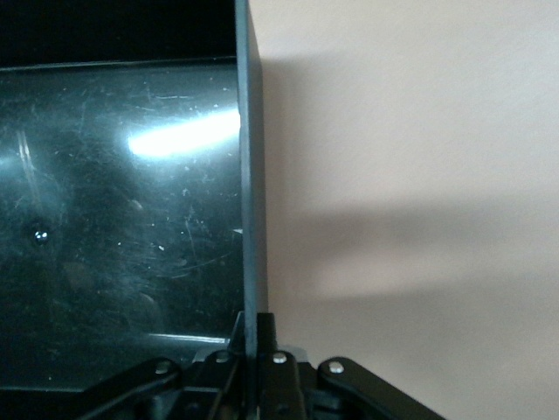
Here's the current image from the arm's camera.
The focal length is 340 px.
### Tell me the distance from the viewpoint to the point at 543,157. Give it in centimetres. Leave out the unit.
20.2

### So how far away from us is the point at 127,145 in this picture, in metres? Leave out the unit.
0.214

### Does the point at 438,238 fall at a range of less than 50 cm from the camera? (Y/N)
Y

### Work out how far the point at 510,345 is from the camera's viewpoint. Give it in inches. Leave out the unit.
8.5

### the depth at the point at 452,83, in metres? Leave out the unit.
0.202

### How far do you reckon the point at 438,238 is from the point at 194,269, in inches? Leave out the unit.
6.2

